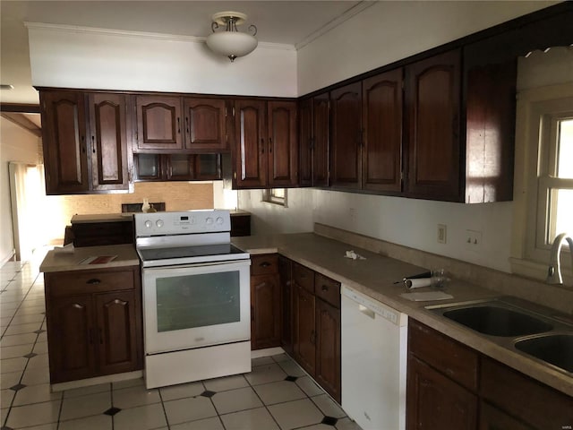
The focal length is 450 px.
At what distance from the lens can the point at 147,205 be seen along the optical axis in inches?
264

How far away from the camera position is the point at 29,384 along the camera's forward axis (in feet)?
10.6

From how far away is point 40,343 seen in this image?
399cm

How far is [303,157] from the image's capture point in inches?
153

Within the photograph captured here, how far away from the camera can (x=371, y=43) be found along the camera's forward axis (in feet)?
9.52

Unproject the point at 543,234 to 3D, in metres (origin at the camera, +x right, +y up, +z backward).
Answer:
(1.21, -0.09, -2.11)

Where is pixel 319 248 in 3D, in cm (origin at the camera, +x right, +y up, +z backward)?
(25, -26, -344)

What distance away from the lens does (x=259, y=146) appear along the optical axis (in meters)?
3.88

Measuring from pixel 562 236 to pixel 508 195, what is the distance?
49cm

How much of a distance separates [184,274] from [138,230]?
0.63 meters

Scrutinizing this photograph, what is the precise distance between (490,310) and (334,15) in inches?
89.1

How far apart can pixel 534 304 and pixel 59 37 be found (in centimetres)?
354

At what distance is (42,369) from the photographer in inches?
137

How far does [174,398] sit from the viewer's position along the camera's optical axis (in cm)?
303

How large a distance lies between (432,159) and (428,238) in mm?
634

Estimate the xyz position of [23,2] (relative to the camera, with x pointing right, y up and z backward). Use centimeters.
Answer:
(-167, 135, -285)

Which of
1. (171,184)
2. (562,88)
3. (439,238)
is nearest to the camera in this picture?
(562,88)

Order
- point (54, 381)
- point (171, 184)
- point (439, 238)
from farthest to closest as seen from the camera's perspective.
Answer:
point (171, 184)
point (54, 381)
point (439, 238)

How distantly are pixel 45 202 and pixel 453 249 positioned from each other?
967 centimetres

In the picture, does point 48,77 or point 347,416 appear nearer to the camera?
point 347,416

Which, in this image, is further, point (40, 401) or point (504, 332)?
point (40, 401)

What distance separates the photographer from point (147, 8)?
300 centimetres

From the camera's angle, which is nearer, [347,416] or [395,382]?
[395,382]
